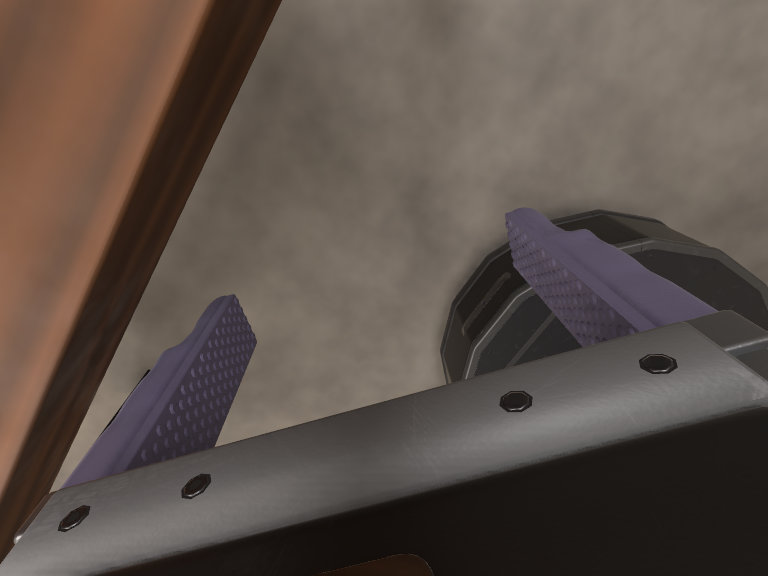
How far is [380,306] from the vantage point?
1.012m

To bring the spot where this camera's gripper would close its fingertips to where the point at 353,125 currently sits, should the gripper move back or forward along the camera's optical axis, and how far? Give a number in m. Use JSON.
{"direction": "forward", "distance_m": 0.670}

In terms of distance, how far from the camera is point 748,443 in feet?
0.163

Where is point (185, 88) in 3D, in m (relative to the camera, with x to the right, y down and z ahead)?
(-0.044, -0.044, 0.101)

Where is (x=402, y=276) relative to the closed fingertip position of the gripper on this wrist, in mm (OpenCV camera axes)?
(43, -22, 800)

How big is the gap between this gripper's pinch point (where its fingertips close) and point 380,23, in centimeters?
75.6

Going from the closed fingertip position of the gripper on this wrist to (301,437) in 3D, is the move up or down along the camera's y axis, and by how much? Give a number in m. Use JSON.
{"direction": "down", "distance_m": 0.027}

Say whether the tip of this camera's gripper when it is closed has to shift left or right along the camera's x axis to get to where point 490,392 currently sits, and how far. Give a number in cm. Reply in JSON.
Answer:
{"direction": "right", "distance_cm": 2.0}

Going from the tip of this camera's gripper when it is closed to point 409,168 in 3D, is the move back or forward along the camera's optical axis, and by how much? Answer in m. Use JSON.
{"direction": "forward", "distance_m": 0.708}

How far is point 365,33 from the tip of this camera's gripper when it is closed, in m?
0.752

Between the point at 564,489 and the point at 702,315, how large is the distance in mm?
58

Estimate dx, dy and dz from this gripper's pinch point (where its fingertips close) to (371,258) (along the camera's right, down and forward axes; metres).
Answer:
(-0.023, -0.059, 0.779)

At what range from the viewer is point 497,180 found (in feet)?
2.991

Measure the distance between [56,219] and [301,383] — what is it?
1014 millimetres

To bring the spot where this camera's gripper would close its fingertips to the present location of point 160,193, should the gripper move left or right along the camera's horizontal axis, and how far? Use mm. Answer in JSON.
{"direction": "left", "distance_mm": 58}

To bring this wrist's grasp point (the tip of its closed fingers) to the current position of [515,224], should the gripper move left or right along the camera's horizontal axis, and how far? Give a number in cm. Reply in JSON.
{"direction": "right", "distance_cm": 5.1}

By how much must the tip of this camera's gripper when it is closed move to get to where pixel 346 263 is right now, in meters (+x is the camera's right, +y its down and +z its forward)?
(-0.076, -0.049, 0.781)

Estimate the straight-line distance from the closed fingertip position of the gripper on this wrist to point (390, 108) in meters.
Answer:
0.739

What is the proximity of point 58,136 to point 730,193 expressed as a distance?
3.834ft

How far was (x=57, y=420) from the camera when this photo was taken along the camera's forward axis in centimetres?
15.4
